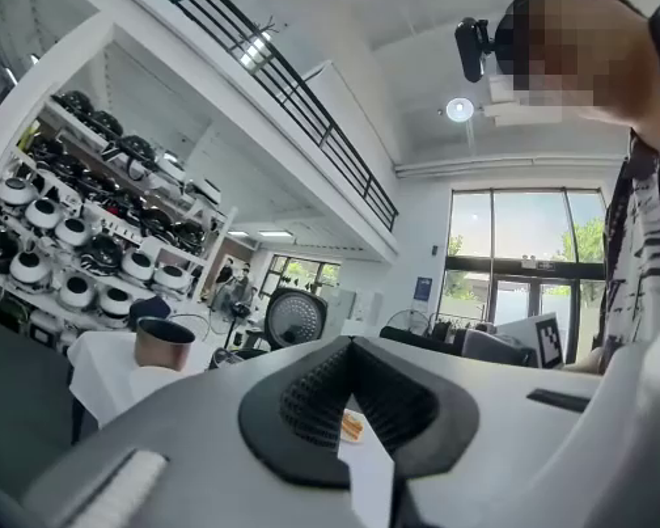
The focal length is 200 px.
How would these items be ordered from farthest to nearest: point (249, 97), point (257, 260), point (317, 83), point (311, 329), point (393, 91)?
point (257, 260) → point (393, 91) → point (317, 83) → point (249, 97) → point (311, 329)

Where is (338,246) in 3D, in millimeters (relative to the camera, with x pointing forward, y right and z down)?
(5234, 224, -450)

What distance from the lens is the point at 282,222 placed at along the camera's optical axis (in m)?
4.034

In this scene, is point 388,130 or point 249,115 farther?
point 388,130

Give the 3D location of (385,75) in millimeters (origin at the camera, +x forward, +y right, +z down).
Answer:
(3010, 1127, -3991)

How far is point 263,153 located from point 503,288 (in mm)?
4446

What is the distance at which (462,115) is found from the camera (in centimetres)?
260.7

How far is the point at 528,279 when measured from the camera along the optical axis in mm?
2696

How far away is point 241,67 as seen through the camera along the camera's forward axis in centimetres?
128.0

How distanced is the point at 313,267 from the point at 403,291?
9.994 feet

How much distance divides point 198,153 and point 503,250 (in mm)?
5683

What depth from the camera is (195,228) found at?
166.1 centimetres

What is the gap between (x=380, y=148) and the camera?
13.224 feet

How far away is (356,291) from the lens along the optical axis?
426.1 cm

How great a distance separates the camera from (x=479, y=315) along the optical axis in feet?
10.143

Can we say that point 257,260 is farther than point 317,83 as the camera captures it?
Yes

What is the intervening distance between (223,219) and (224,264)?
546.6 cm
